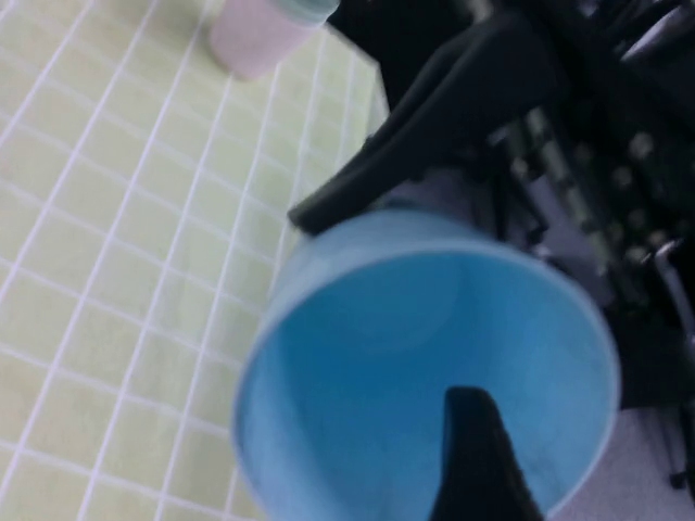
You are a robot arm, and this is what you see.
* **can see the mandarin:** nope
* **further back: the pinkish cup or point column 451, row 460:** pinkish cup
* **depth reading for point column 65, row 97 (metres):** 0.412
